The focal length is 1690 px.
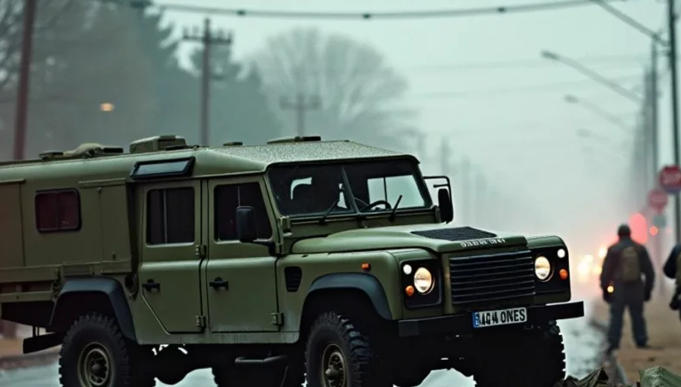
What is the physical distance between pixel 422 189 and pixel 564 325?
77.4 feet

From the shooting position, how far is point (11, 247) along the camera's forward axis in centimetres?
1642

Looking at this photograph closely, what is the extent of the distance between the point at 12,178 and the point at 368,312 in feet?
16.6

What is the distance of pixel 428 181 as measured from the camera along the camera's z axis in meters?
15.3

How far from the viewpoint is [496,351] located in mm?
13476

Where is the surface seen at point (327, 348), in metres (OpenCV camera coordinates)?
(-0.10, 1.20, 13.11)

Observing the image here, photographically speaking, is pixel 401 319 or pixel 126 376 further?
pixel 126 376

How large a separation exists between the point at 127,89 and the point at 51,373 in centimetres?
5735

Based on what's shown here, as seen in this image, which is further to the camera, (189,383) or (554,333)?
(189,383)

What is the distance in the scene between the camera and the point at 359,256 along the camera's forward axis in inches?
503

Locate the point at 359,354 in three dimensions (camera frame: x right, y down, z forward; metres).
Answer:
(0.14, 1.19, 12.58)

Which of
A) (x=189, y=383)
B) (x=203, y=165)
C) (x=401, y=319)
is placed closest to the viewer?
(x=401, y=319)

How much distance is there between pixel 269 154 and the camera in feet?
47.6

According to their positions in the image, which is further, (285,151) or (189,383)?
(189,383)

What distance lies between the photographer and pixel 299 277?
531 inches

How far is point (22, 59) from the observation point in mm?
32121

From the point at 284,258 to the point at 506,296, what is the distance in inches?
74.6

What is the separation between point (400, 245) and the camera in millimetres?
12805

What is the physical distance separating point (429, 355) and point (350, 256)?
1002 mm

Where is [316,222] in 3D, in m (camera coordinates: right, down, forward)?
(-0.20, 0.24, 13.99)

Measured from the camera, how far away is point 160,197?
49.5ft

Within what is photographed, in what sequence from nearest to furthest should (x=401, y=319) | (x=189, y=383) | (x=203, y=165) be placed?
(x=401, y=319)
(x=203, y=165)
(x=189, y=383)

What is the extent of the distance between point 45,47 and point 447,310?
58292 mm
